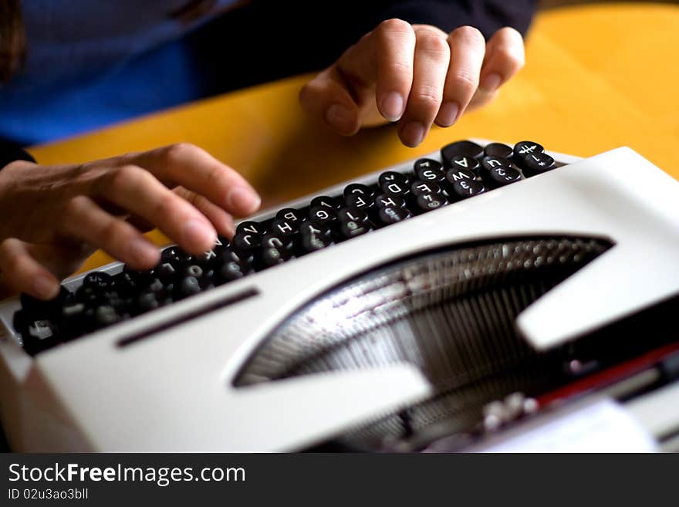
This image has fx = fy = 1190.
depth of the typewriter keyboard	49.9 centimetres
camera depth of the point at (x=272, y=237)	50.1 centimetres
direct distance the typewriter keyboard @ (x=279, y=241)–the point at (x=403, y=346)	7.6 centimetres
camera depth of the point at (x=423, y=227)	48.9 centimetres
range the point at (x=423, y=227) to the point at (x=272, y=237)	6.4 centimetres
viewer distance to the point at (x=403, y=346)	45.9 centimetres
